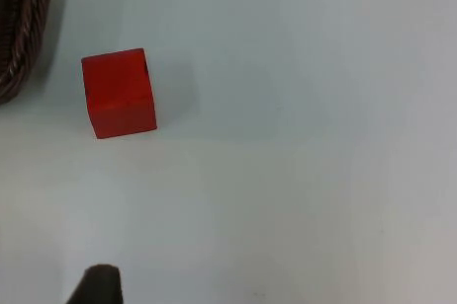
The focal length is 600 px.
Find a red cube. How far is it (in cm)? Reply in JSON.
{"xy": [118, 93], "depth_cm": 44.6}
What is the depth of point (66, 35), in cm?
53.3
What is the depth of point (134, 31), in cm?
53.0
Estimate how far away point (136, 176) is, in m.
0.469
